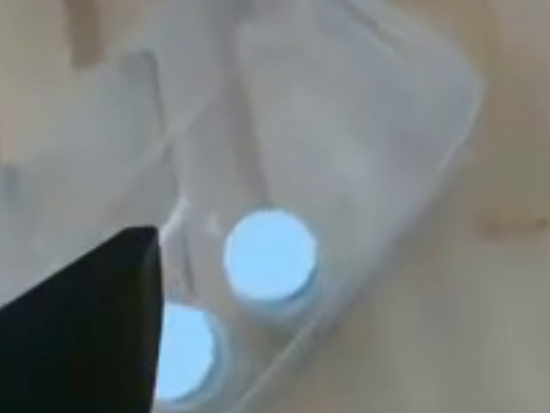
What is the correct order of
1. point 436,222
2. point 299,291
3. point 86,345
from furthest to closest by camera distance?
1. point 436,222
2. point 299,291
3. point 86,345

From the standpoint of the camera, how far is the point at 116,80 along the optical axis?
474 mm

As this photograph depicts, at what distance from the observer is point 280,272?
1.145 ft

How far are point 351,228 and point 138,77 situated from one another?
0.142 m

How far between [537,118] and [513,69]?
0.029 meters

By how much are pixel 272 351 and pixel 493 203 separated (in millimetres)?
126

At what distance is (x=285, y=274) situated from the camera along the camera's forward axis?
1.142ft

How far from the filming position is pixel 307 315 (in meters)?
0.419

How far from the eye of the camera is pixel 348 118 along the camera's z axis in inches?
17.66

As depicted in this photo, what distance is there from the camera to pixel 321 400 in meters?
0.407

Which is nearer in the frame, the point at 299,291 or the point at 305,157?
the point at 299,291

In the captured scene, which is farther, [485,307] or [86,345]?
[485,307]

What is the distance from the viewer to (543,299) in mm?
407

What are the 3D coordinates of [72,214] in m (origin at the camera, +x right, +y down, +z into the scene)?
(-0.102, 0.003, 0.452)

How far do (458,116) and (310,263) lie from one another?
0.140 m

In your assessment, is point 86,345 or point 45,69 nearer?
point 86,345

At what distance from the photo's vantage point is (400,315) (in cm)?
41.4

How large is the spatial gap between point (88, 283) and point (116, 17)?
41.9 cm

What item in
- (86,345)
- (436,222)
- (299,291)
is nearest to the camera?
(86,345)

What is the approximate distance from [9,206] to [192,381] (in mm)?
170

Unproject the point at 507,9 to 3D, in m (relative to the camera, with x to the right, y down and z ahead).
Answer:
(0.123, -0.104, 0.456)

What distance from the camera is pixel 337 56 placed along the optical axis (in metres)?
0.461

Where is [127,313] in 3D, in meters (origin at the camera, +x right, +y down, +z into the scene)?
(-0.015, 0.010, 0.090)
